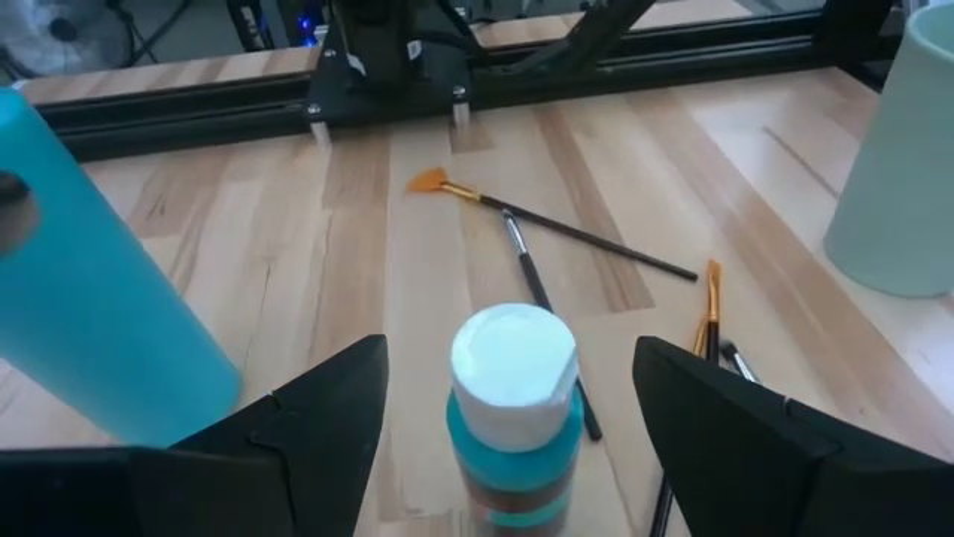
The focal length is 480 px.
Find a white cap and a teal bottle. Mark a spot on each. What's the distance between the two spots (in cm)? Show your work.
White cap: pixel (515, 370), depth ≈ 9.9 cm
Teal bottle: pixel (105, 336), depth ≈ 14.9 cm
Gap across the image ≈ 12.4 cm
Depth gap = 14.9 - 9.9 = 5.0 cm
Distance = √(gap across the image² + depth gap²) = √(12.4² + 5.0²) = 13.4 cm
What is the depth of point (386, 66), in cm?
34.5
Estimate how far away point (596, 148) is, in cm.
32.5
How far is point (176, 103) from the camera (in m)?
0.392
